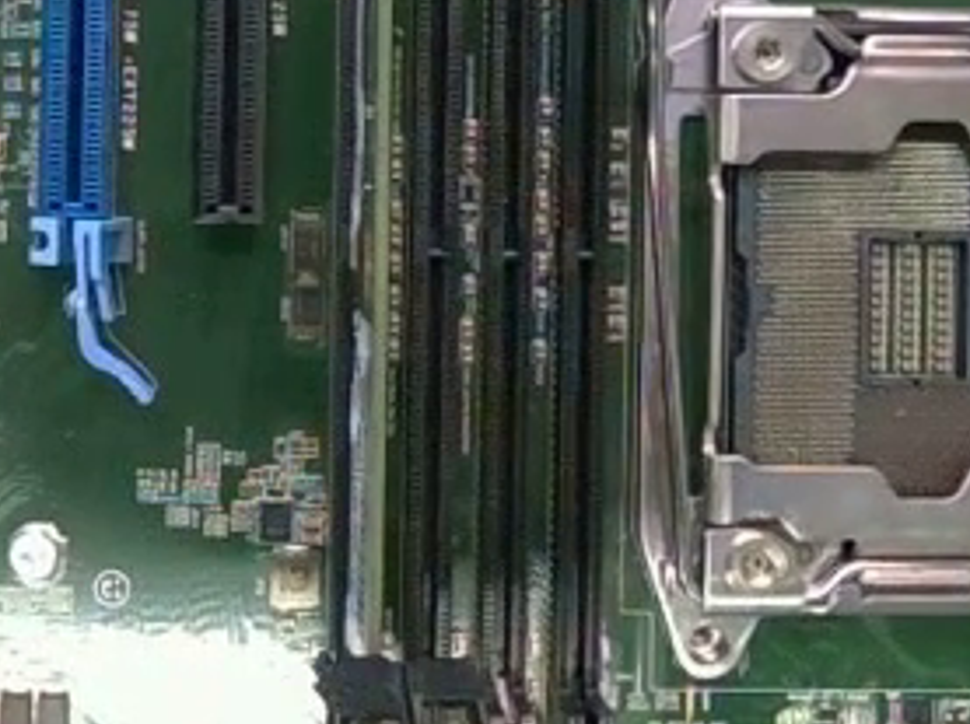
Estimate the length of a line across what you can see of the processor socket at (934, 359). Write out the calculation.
Real size ≈ 8.4 cm
Edges: (930, 614), (940, 12)
Size in the image = √((940 − 930)² + (614 − 12)²) = 602 px
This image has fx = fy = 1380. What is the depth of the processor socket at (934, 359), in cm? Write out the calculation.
Distance from the camera = focal length × real size ÷ size in the image = 1380 × 8.4 ÷ 602 = 19.3 cm
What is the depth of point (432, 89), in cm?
19.4
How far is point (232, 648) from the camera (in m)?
0.192
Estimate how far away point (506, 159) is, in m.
0.193
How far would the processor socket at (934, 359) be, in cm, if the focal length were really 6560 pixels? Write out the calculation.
Distance from the camera = focal length × real size ÷ size in the image = 6560 × 8.4 ÷ 602 = 91.5 cm
